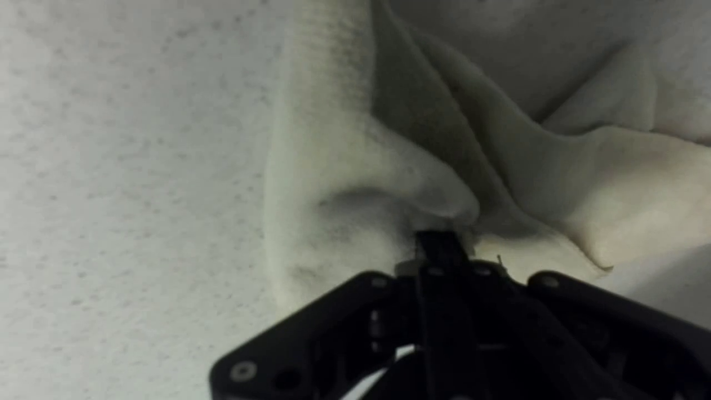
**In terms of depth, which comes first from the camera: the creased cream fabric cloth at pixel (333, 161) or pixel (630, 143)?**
the creased cream fabric cloth at pixel (333, 161)

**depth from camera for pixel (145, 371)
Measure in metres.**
about 0.204 metres

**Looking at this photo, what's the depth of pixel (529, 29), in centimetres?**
about 12.1 centimetres

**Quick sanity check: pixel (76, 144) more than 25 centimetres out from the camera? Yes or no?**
no

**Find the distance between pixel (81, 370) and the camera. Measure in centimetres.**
about 19.0 centimetres

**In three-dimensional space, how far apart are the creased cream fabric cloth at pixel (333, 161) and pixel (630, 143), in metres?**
about 0.116 metres

